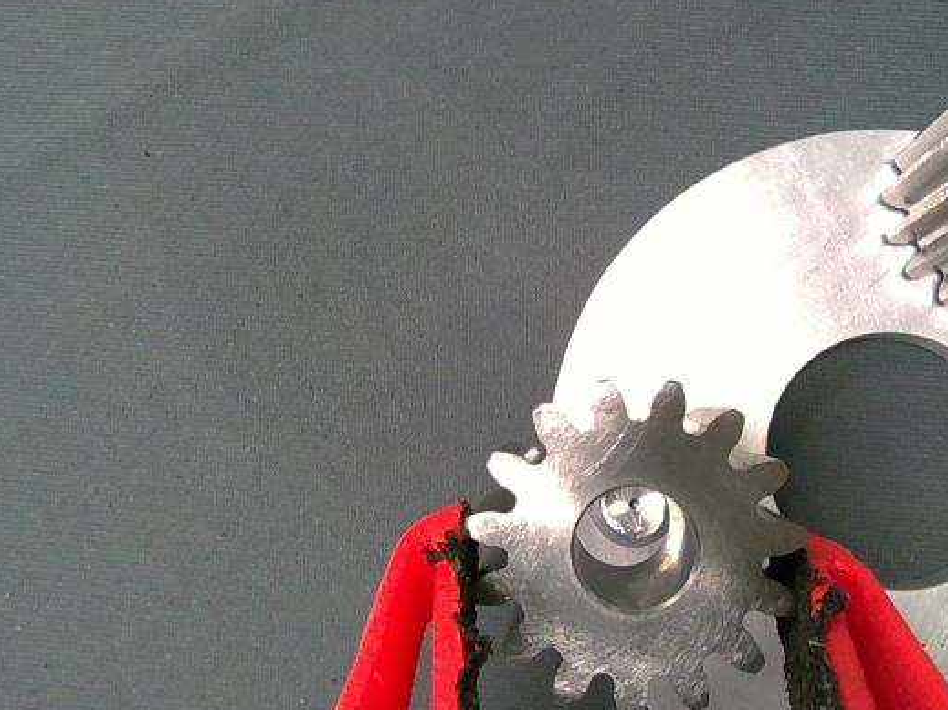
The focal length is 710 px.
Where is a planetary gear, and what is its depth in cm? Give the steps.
Location: (687, 532)
Edge pixels: (595, 398), (692, 706)
Size in pixels = sqrt((692 - 595)**2 + (706 - 398)**2) = 323 px
Physical size ~ 3.8 cm
Depth = focal length * physical size / size in pixels = 710 * 3.8 / 323 = 8.4 cm
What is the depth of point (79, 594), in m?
0.146
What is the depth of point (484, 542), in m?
0.086
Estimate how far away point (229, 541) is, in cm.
14.6
